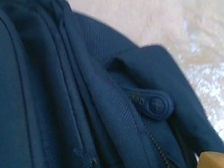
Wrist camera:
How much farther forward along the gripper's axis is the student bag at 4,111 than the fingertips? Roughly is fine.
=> 4 cm in the pointing direction.
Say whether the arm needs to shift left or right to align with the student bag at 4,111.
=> Should be left.
